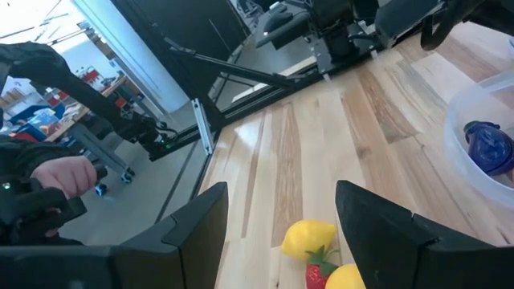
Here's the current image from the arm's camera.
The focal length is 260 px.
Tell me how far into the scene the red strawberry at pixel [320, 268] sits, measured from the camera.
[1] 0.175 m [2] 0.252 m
[2] 0.252 m
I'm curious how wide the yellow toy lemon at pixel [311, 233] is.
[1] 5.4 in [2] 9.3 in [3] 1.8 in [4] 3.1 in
[3] 1.8 in
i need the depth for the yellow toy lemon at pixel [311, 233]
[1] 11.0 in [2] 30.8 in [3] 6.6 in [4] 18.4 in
[1] 11.0 in
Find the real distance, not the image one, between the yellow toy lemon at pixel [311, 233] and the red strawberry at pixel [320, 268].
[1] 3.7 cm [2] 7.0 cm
[1] 3.7 cm
